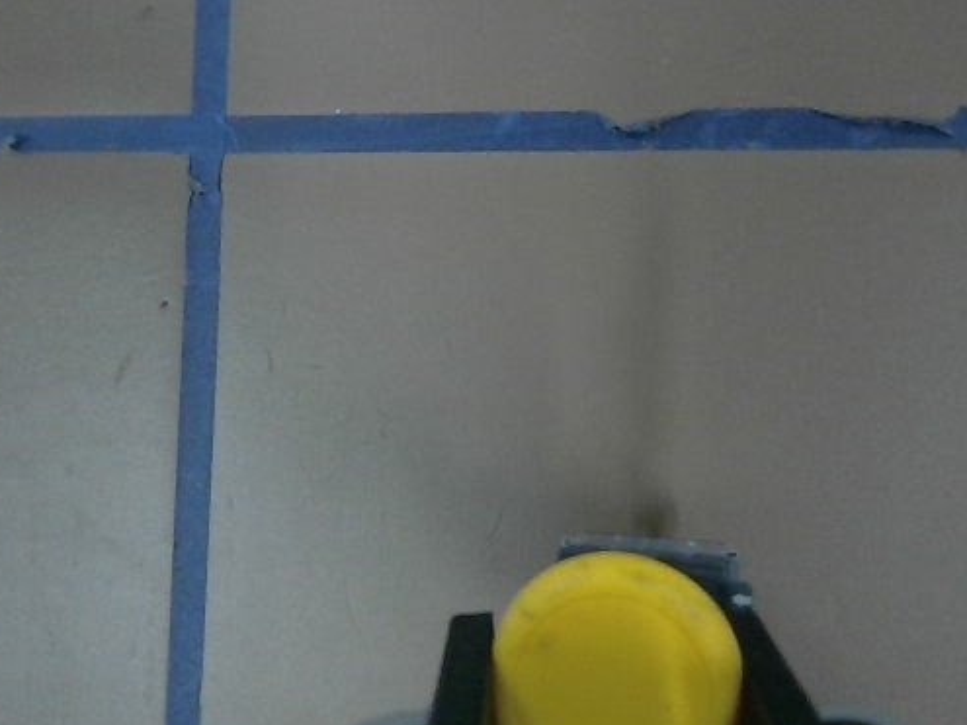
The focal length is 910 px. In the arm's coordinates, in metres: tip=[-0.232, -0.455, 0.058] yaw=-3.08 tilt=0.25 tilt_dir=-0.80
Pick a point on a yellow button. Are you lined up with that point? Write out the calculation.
Yellow button: pixel (618, 659)
Spot straight below the gripper: (605, 672)
Offset right in the image ~ 0.006 m
Offset up in the image ~ 0.009 m
Image right, in the arm's axes = (cos(yaw), sin(yaw)) = (cos(-3.08), sin(-3.08)) = (-0.998, -0.062)
Image up, in the arm's axes = (-sin(yaw), cos(yaw)) = (0.062, -0.998)
Move = offset right * image right + offset up * image up = 0.006 * (-0.998, -0.062) + 0.009 * (0.062, -0.998) = (-0.005, -0.009) m
New position = tip + move = (-0.232, -0.455) + (-0.005, -0.009) = (-0.237, -0.464) m
Distance to move = sqrt((-0.005)**2 + (-0.009)**2) = 0.010 m
Lined up (within 0.02 m)? 0.010 < 0.02, so yes
